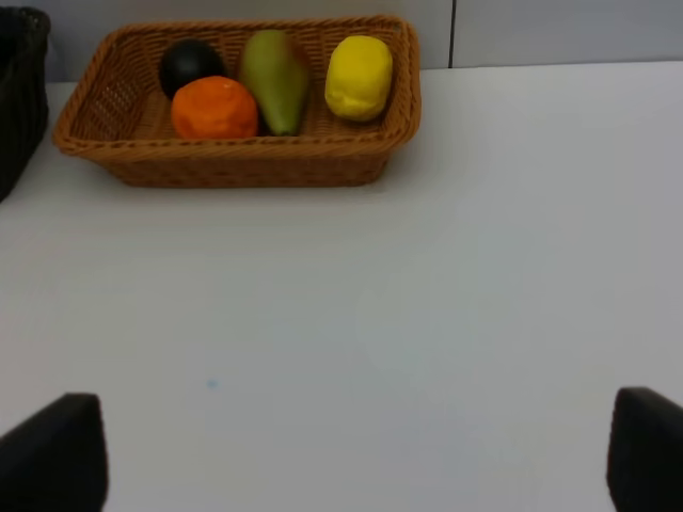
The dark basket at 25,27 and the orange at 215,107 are 20.5 centimetres apart.
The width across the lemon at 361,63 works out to 5.6 centimetres.
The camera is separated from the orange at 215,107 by 53.7 centimetres.
